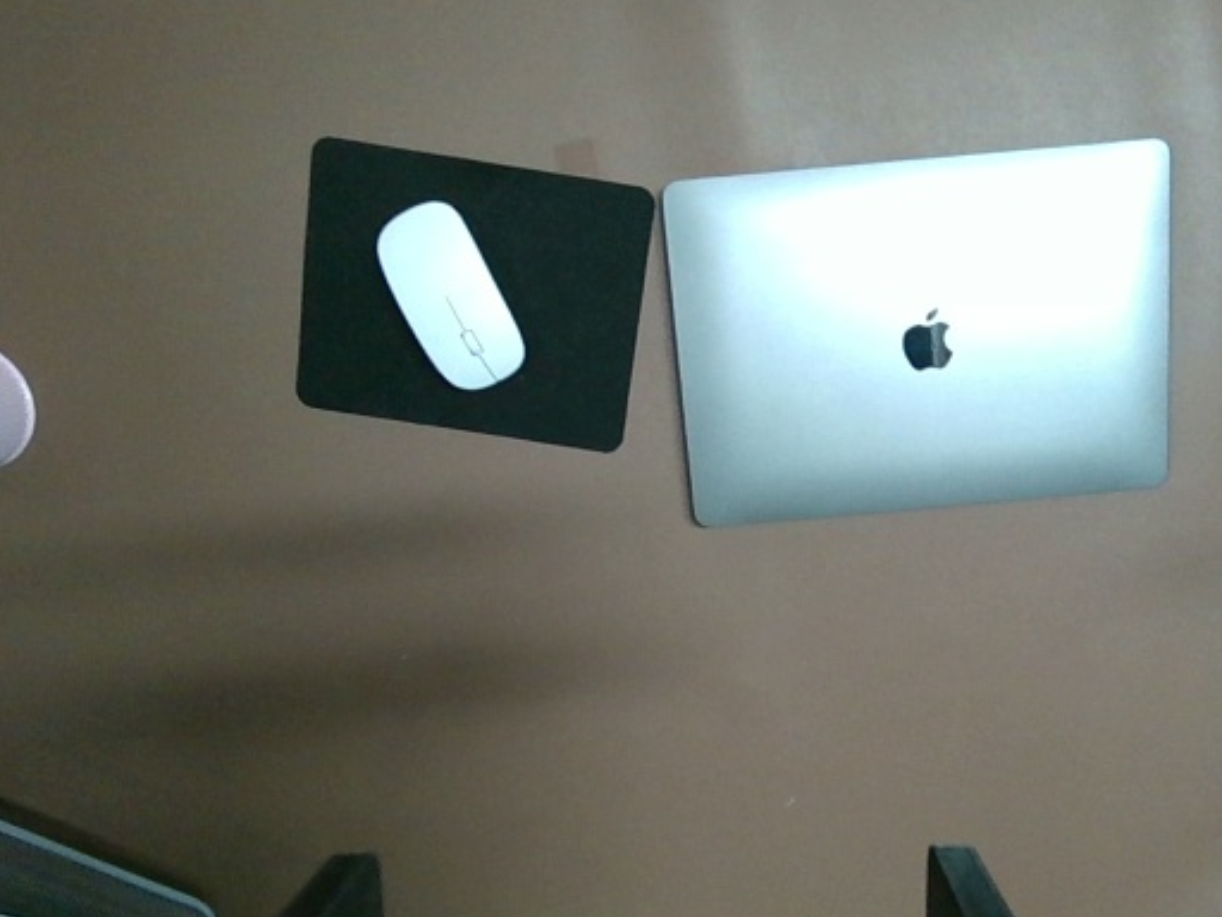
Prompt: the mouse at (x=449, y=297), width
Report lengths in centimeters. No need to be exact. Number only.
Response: 6

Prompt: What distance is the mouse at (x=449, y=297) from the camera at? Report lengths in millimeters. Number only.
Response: 542

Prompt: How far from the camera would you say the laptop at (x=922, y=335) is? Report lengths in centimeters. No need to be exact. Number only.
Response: 56

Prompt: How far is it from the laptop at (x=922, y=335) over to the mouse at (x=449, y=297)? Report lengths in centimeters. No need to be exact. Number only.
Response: 28

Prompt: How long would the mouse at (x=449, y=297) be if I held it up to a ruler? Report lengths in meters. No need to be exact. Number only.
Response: 0.11

